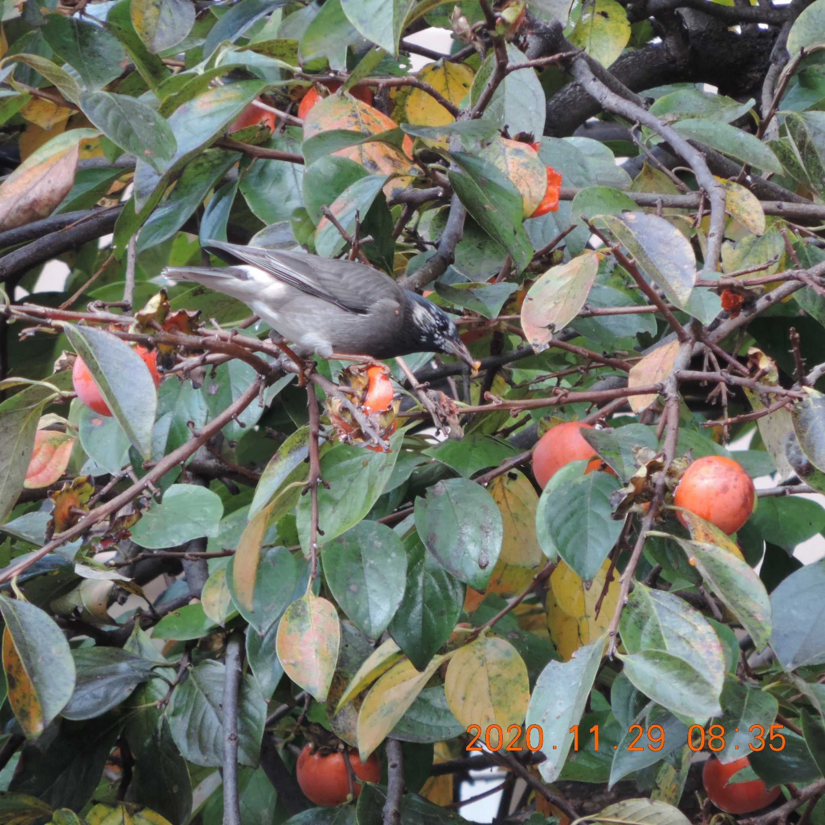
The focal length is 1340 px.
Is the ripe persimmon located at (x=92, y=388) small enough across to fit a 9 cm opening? yes
